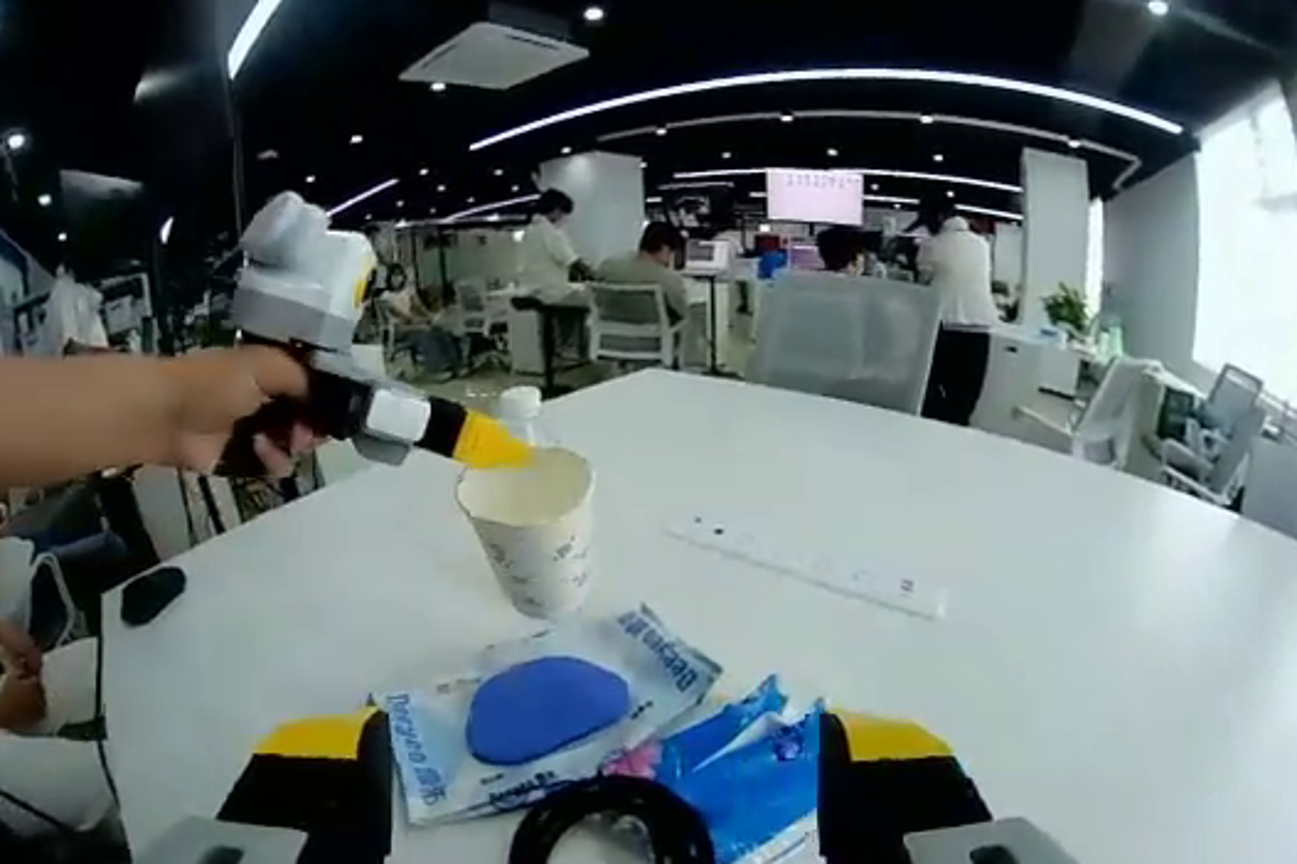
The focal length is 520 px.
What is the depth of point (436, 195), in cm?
533.2
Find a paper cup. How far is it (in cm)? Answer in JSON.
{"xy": [527, 528], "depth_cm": 25.0}
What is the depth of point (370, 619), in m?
0.43
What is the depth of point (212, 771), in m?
0.26
